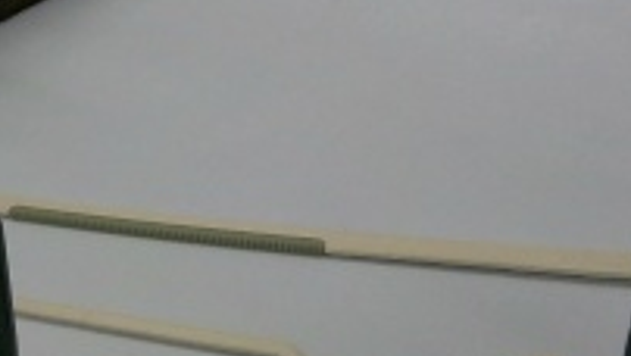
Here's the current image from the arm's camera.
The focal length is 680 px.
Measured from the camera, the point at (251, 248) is 27.6 cm away.
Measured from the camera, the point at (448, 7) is 41.9 cm away.
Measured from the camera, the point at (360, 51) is 38.8 cm away.
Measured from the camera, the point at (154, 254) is 27.7 cm away.
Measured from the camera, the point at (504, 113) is 33.4 cm away.
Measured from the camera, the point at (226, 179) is 31.0 cm away.
